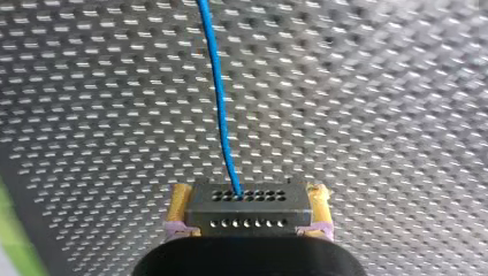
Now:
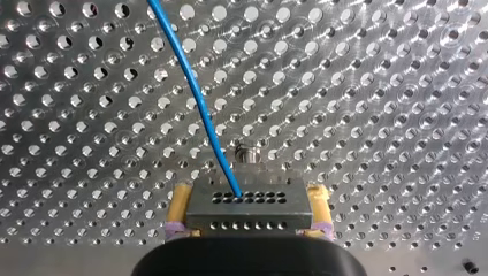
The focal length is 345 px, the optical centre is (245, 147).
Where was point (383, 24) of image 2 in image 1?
out of view
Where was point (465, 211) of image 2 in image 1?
out of view
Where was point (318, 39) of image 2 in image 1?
out of view
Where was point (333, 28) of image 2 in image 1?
out of view
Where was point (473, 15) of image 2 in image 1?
out of view
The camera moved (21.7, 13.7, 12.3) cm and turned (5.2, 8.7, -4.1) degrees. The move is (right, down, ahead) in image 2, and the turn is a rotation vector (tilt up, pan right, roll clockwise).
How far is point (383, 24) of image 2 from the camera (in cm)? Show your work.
Same point in image 1: out of view, so can't triangulate
Depth by eye ~ 21.9 cm
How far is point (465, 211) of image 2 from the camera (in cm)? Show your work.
Same point in image 1: out of view, so can't triangulate
Depth by eye ~ 28.9 cm
